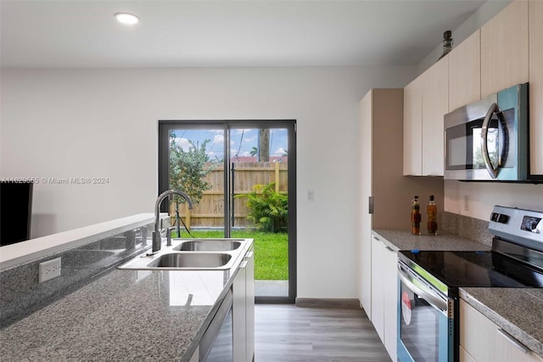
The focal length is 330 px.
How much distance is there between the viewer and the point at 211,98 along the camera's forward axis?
342 centimetres

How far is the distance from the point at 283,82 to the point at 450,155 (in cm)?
194

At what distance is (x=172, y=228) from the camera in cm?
209

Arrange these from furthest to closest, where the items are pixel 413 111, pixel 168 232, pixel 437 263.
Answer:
pixel 413 111 > pixel 168 232 > pixel 437 263

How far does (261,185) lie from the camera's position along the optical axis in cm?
354

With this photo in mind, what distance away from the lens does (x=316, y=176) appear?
11.1 feet

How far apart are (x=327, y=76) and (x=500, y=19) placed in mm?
1946

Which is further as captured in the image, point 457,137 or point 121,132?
point 121,132

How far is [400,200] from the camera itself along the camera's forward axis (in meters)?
2.84

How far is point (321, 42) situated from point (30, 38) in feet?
8.13

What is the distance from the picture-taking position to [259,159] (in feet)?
11.5

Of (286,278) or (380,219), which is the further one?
(286,278)

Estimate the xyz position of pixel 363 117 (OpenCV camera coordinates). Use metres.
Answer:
(0.89, -0.61, 3.16)

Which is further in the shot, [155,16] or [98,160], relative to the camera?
[98,160]

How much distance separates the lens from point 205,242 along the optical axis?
2.27 meters

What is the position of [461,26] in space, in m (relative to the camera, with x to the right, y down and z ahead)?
(1.44, -1.17, 2.47)

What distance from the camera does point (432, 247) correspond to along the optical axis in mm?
2107

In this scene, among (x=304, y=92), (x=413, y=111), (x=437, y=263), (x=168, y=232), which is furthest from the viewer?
(x=304, y=92)

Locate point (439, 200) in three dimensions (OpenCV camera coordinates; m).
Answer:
(1.45, 0.16, 2.81)

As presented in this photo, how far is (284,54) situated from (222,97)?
2.59 ft

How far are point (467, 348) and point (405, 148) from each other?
1784 mm

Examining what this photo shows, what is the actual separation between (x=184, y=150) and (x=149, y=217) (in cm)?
138

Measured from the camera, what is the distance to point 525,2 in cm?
136
